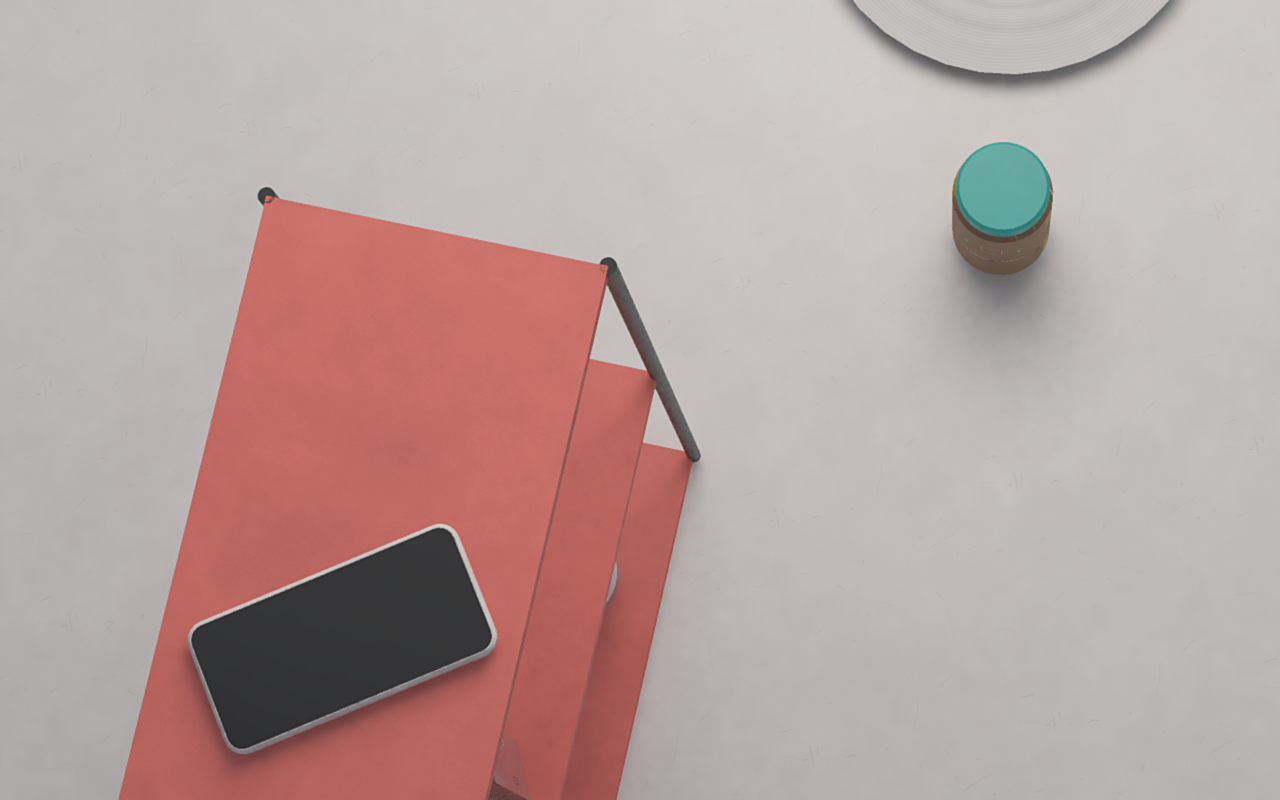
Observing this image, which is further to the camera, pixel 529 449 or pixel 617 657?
pixel 617 657

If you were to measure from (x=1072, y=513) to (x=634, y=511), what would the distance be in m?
0.286

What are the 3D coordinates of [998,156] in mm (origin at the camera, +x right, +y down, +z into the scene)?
(226, -153, 2322)

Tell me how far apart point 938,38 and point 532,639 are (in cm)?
57.4

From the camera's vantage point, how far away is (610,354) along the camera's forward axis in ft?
8.042

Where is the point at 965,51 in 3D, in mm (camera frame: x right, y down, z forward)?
(216, -231, 2449)

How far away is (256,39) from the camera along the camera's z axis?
2.508 meters

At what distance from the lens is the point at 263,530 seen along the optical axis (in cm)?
182.3

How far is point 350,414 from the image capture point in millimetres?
1829

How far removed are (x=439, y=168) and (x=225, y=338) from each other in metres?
0.184

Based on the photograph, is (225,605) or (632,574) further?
(632,574)

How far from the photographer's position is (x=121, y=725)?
243.7cm

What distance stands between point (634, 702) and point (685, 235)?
314 mm

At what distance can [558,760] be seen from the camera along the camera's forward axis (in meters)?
2.094

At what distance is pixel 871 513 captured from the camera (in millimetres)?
2419

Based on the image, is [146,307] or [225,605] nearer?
[225,605]

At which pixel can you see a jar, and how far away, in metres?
(1001, 208), 2.316 metres

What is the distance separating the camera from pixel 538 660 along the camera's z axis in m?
2.105
